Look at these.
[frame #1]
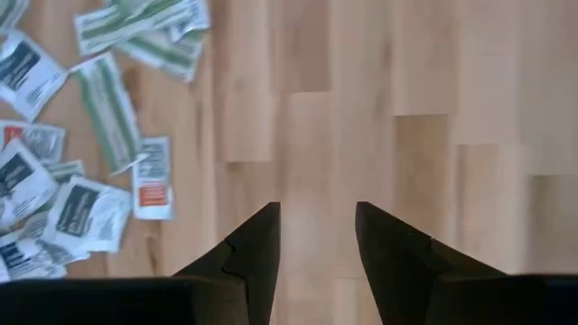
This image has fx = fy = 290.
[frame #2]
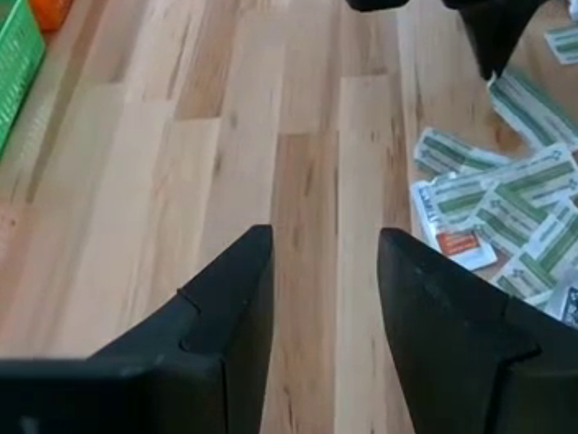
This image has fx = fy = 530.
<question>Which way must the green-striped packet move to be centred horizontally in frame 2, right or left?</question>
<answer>left</answer>
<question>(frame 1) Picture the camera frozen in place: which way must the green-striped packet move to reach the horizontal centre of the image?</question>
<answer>right</answer>
